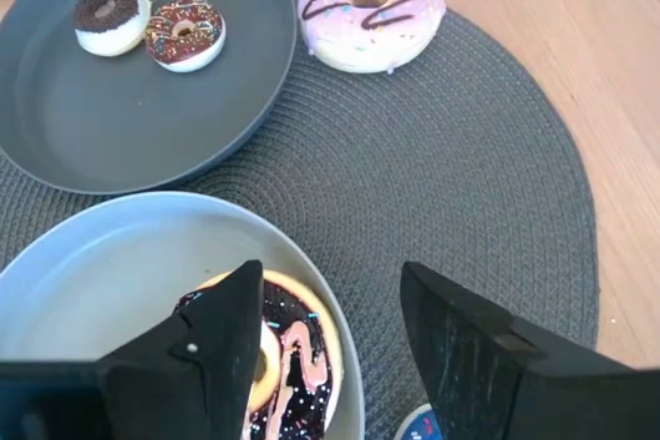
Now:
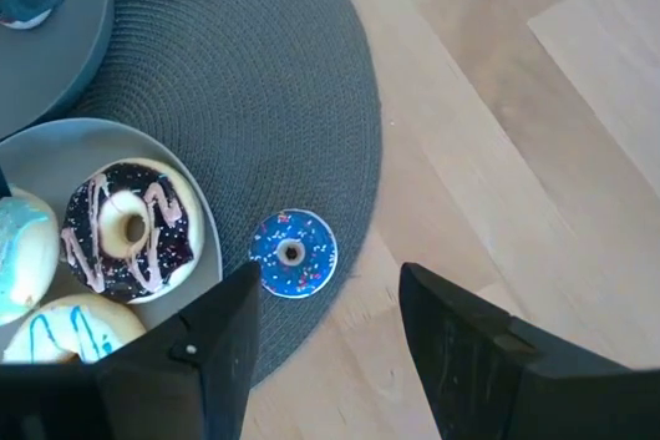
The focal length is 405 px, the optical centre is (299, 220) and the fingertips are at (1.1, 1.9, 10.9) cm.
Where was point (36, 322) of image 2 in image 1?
out of view
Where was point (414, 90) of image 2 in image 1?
[647, 281]
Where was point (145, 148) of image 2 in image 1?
[280, 253]
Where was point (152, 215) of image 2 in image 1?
[287, 365]
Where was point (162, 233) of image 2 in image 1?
[295, 398]
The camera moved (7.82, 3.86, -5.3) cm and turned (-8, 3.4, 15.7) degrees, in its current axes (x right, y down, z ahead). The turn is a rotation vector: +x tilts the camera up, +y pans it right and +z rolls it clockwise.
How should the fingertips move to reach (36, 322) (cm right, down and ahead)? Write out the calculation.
In image 1: out of view, so can't triangulate
Depth ~ 21.9 cm
Right of the camera ~ -14.4 cm
Down from the camera ~ 5.6 cm
From the fingertips = (right, down, depth) - fingertips = (-14.4, 5.6, 21.9) - (1.1, 1.9, 10.9) = (-15.5, 3.7, 11.0) cm
If I closed now, would that point be between the fingertips? no
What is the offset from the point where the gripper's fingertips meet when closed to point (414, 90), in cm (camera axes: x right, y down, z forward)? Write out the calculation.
In image 1: (647, 281)
Lens distortion: small
With the camera's turn undone = (647, 281) rotated by (8, -3.4, -15.7) degrees = (605, 134)
Shift in x = 605 - 414 = 191 px
Pixels from centre = 605 - 299 = 306 px
Depth = (focal length * move right - pixels from centre * move ahead) / shift = (405 * 7.82 - 306 * (-5.3)) / 191 = (3167.1 - (-1621.8)) / 191 = 4788.9 / 191 = 25.1 cm
Right of the camera = (x - centre x) * depth / focal length = (414 - 299) * 25.1 / 405 = 7.1 cm
Down from the camera = (y - centre y) * depth / focal length = (90 - 220) * 25.1 / 405 = -8.1 cm
From the fingertips = (right, down, depth) - fingertips = (7.1, -8.1, 25.1) - (1.1, 1.9, 10.9) = (6.0, -10.0, 14.2) cm
If I closed now, would that point be between the fingertips? no
